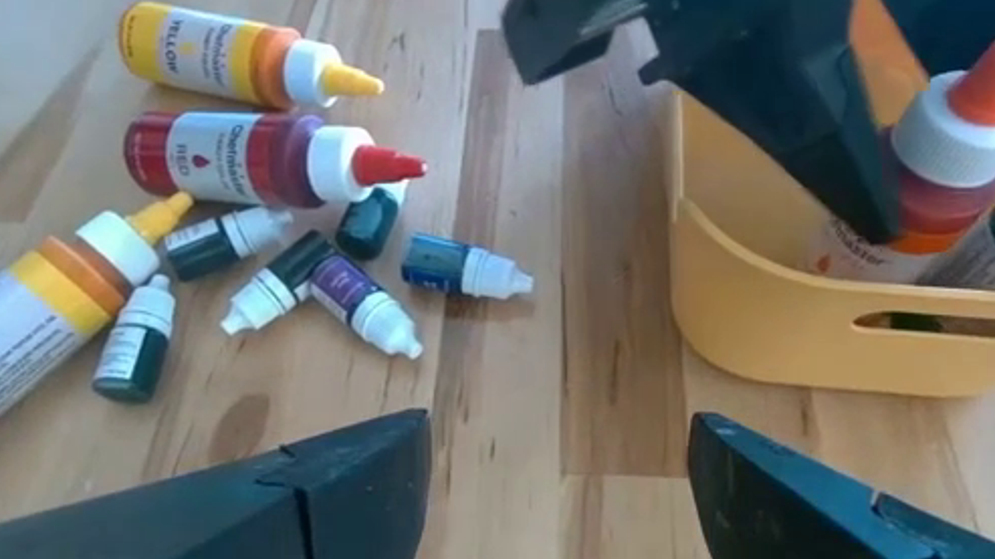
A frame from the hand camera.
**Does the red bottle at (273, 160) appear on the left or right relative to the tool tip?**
left

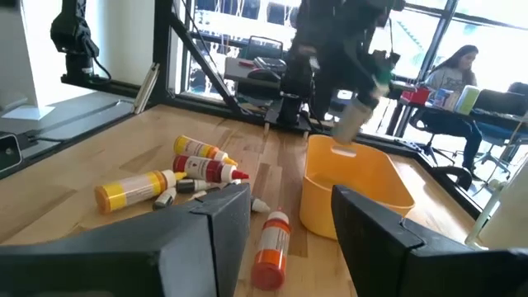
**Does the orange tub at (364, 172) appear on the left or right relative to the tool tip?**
right

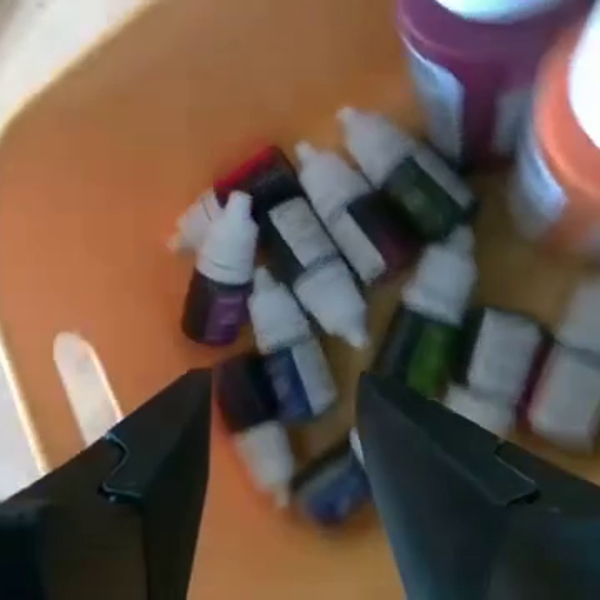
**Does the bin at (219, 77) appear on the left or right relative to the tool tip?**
left

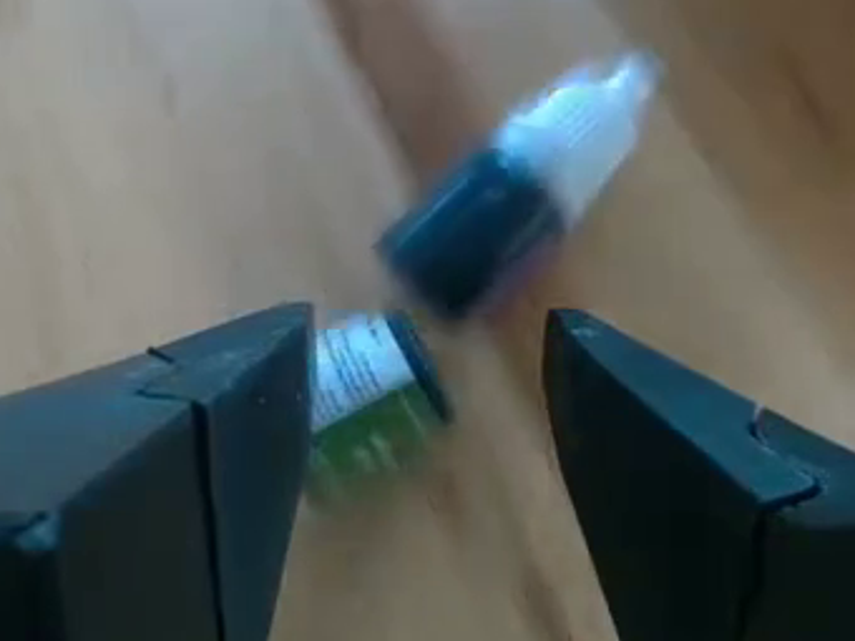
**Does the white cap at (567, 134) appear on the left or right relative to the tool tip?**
right

